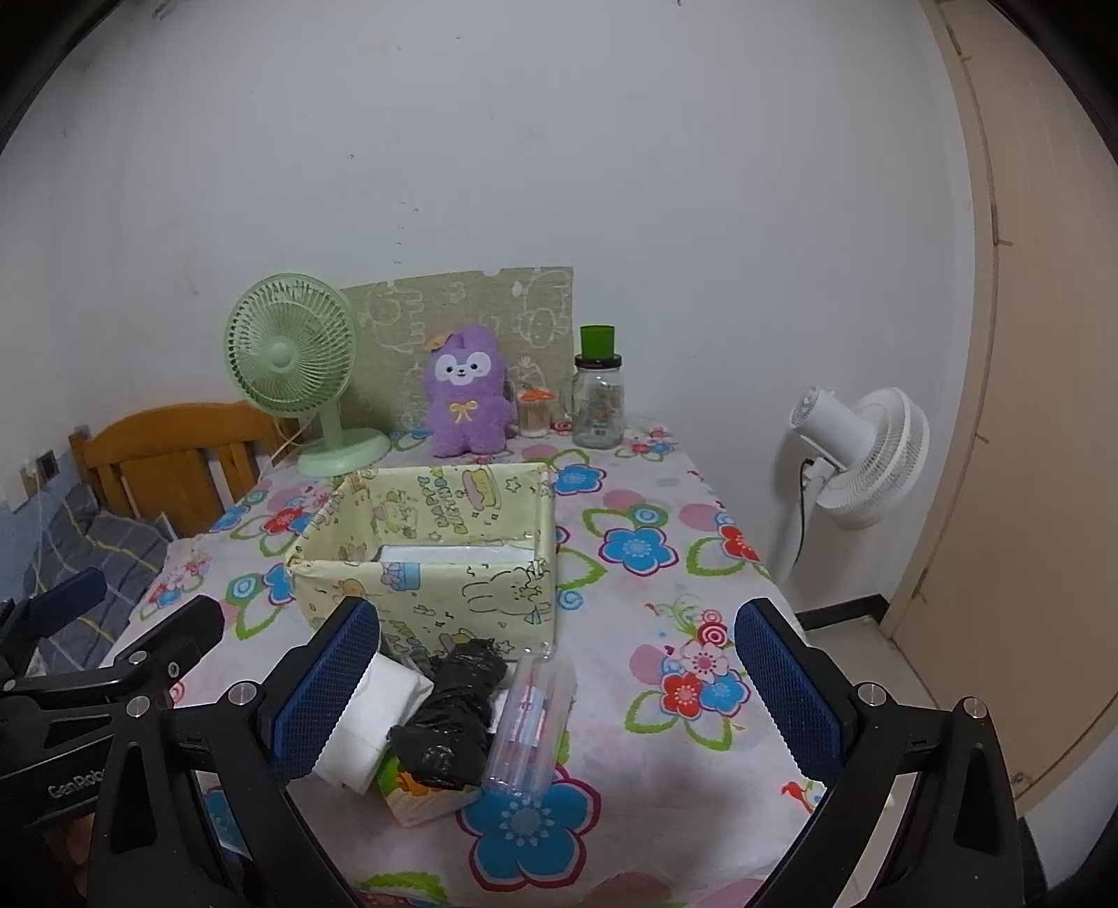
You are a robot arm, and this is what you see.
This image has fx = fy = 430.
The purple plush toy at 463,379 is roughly 4.9 inches across.
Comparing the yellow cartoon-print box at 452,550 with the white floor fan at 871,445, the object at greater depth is the white floor fan.
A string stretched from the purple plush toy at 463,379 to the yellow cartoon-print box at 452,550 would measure 12.7 inches.
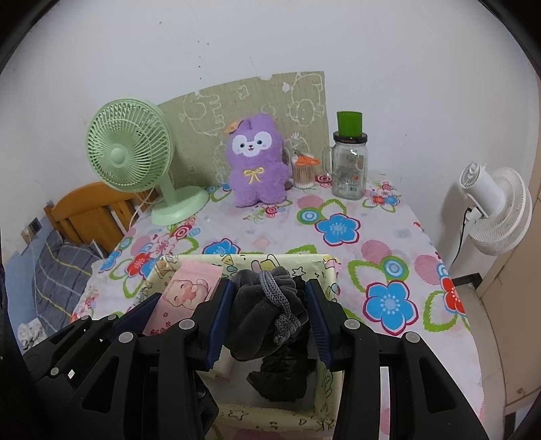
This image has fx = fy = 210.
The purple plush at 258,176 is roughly 4.7 inches across.
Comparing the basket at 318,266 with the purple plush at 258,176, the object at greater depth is the purple plush.
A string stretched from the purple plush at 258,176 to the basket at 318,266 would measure 11.2 inches.
